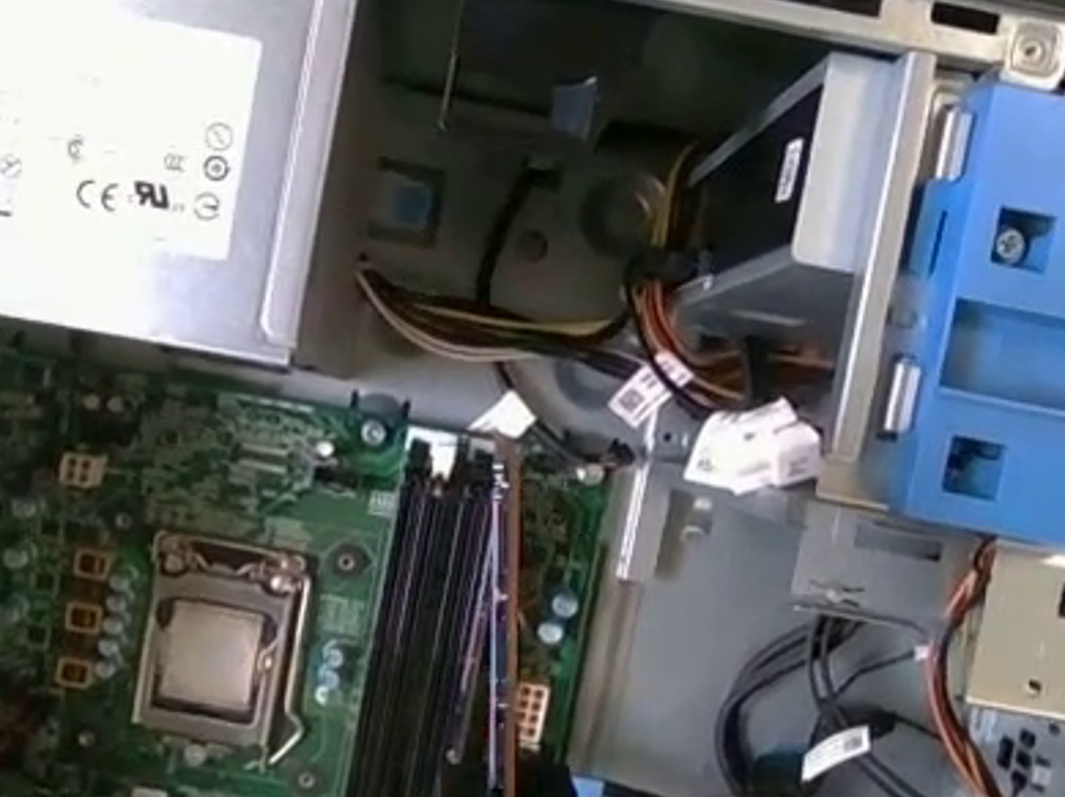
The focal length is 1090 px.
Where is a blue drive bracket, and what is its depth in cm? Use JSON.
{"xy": [1033, 275], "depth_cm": 19.9}
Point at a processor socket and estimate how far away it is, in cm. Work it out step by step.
Pixel: (225, 598)
Edge pixels: (213, 740), (238, 545)
Size in the image = √((238 − 213)² + (740 − 545)²) = 197 px
Real size ≈ 6.6 cm
Depth = focal length × real size / size in the image = 1090 × 6.6 / 197 = 36.5 cm
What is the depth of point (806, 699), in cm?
37.7
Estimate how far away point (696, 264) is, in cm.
28.7
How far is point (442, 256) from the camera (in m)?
0.361
